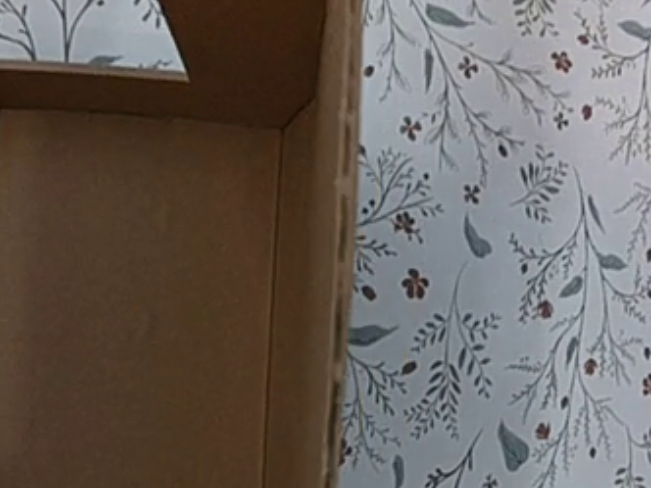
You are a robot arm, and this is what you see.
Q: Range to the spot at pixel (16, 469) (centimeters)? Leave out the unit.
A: 30.4
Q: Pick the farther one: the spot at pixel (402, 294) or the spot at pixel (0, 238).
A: spot at pixel (402, 294)
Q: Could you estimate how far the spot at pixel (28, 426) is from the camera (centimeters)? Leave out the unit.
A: 30.9
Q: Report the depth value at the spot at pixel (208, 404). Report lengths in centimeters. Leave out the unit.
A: 33.8
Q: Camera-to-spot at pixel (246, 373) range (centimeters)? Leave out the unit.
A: 34.7
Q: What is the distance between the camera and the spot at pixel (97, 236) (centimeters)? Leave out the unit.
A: 33.1
